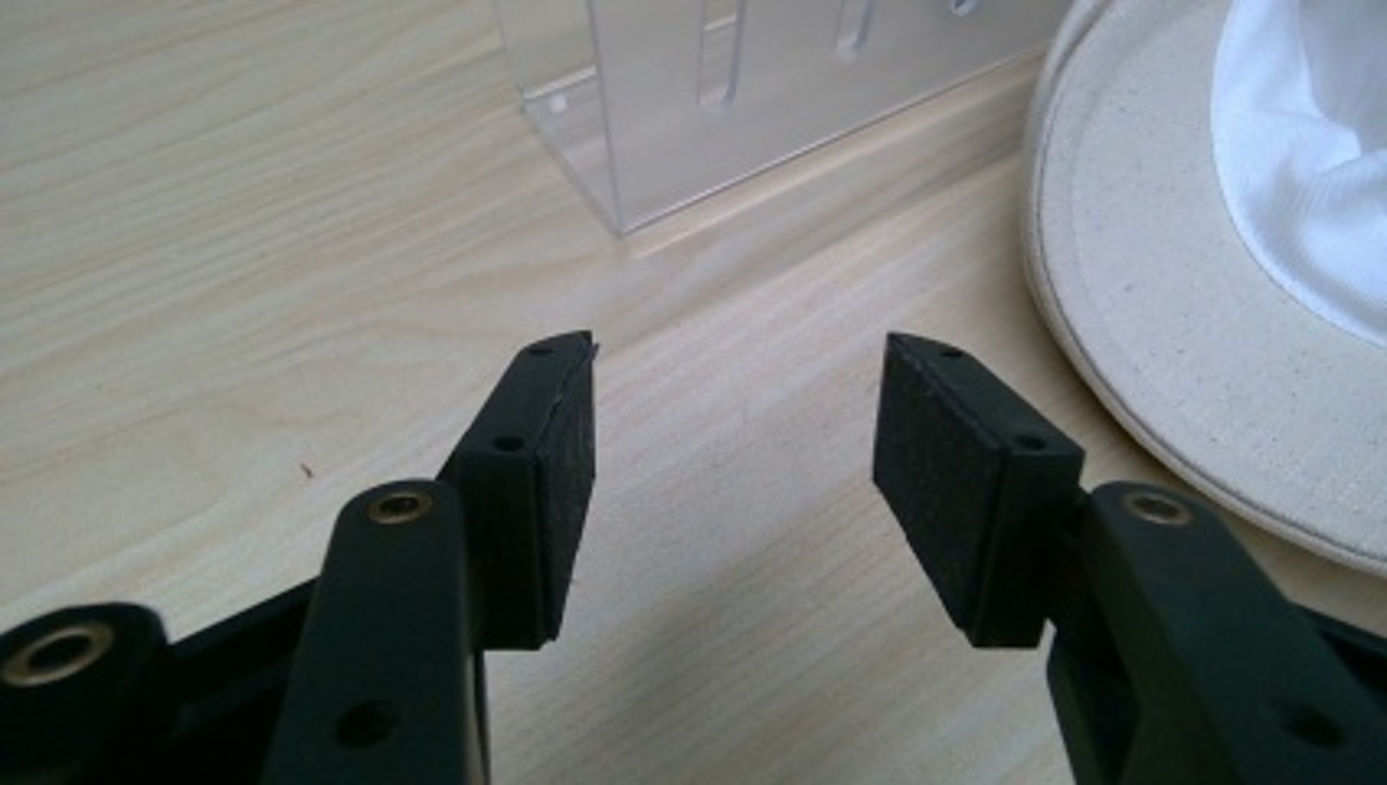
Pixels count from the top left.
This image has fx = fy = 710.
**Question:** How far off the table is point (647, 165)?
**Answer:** 21 mm

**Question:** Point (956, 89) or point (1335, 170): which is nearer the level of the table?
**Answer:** point (956, 89)

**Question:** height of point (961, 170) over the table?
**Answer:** 0 mm

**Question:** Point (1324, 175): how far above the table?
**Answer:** 21 mm

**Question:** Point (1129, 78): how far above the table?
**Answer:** 33 mm

